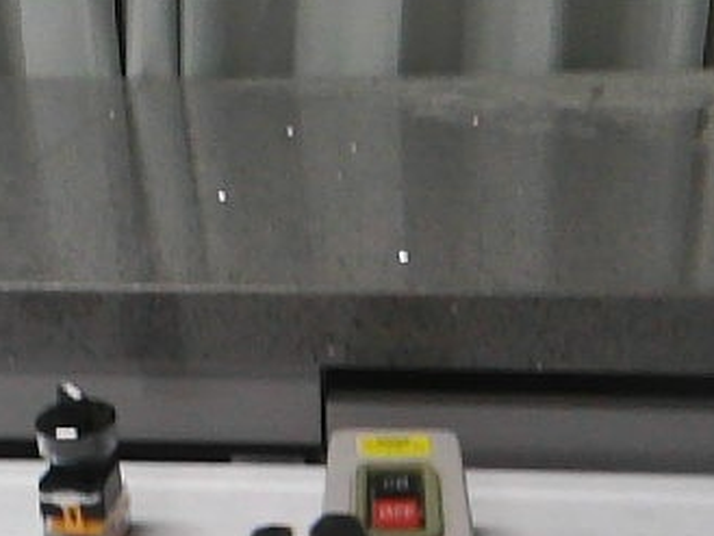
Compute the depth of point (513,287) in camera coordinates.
around 50.4 cm
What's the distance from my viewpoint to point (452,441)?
around 45.6 cm
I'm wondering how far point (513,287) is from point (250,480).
around 16.0 cm
